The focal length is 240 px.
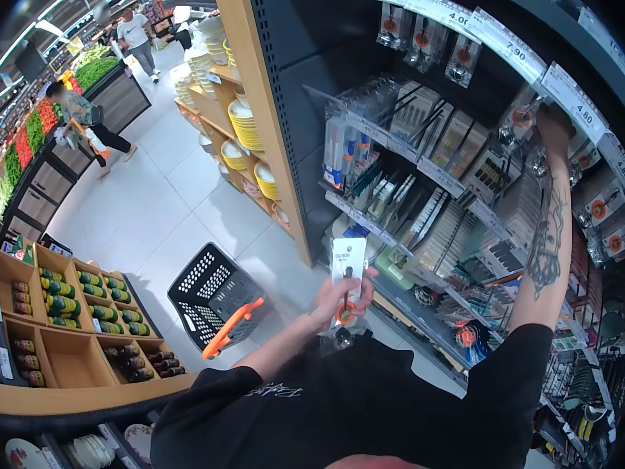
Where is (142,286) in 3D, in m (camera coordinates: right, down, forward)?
(-1.440, 0.426, 1.635)

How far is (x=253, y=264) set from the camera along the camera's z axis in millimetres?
1615

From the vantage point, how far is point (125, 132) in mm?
2318

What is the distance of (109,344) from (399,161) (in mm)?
1692

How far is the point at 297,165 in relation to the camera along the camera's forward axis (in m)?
0.676

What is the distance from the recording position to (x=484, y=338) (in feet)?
3.035

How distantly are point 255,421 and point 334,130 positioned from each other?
60.3cm

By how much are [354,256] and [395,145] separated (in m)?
0.228

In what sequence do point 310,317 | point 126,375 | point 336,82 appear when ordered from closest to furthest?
1. point 310,317
2. point 336,82
3. point 126,375

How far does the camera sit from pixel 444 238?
76.6 cm

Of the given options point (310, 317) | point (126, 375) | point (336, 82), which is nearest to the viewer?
point (310, 317)

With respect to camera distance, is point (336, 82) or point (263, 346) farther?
point (336, 82)

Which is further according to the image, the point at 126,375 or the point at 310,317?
the point at 126,375

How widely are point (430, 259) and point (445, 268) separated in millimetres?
65

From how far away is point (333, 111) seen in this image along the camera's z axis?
1.738ft

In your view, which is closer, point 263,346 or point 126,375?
point 263,346

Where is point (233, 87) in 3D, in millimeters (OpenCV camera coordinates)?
(-274, -518, 702)

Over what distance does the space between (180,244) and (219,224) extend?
0.377 meters

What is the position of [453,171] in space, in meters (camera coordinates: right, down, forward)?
(0.449, -0.204, 0.654)

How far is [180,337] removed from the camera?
4.923 ft

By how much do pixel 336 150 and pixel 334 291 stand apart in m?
0.401

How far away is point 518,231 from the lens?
1.268 feet

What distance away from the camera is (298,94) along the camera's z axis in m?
0.471
